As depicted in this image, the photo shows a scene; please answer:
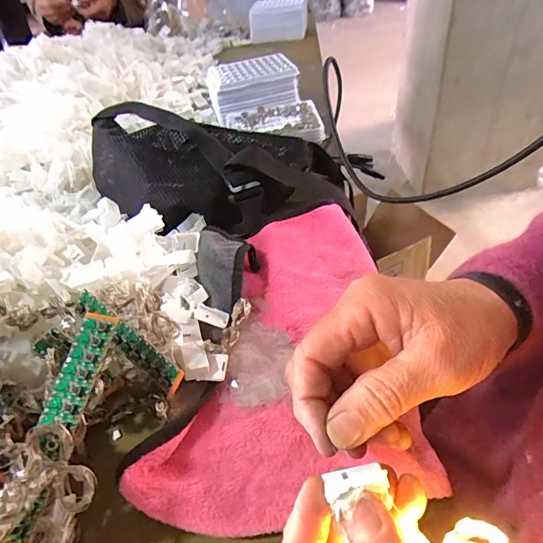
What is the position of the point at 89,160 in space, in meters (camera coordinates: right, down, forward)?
(-0.233, -0.141, 0.523)

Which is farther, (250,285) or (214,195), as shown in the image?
(214,195)

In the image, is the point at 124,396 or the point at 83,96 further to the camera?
the point at 83,96

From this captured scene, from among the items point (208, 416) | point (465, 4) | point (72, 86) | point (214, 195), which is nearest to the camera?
point (208, 416)

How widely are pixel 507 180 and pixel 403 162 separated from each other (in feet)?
1.35

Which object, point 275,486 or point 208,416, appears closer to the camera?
point 275,486

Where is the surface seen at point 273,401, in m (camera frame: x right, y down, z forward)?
(0.002, 0.092, 0.290)

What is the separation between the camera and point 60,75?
620 mm

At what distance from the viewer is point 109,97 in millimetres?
664

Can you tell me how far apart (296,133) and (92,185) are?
10.77 inches

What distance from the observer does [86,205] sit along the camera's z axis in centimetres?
47.9

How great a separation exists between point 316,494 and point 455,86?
152.8 centimetres

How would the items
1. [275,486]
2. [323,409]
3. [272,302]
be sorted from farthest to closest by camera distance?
1. [272,302]
2. [275,486]
3. [323,409]

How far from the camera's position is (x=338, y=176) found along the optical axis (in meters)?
0.50

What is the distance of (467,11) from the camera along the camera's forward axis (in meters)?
1.26

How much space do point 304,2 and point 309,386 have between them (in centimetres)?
107.3

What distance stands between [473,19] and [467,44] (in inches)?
2.74

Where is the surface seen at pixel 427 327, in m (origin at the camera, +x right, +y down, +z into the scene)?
(0.075, 0.027, 0.198)

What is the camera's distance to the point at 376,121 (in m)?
2.38

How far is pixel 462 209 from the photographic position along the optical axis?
5.263 feet

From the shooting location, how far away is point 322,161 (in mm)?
485

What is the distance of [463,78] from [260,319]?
1.39 metres

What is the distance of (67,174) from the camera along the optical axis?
0.51m
